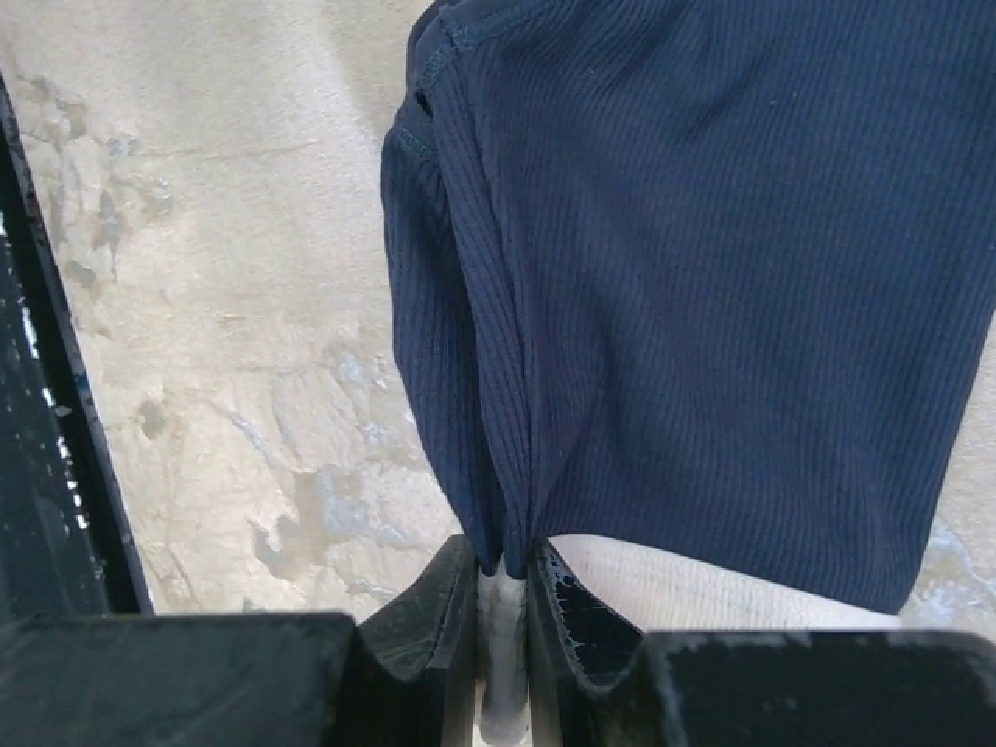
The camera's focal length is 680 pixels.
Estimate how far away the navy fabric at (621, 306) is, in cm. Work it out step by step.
Actual size ≈ 13.5 cm
Opposite edges: (394, 306), (995, 306)
Size in pixels = 995 - 394 = 601 px
Depth = focal length × actual size / size in pixels = 680 × 13.5 / 601 = 15.3 cm
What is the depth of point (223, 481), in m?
0.23
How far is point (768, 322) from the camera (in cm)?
16.5
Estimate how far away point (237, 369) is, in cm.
22.1
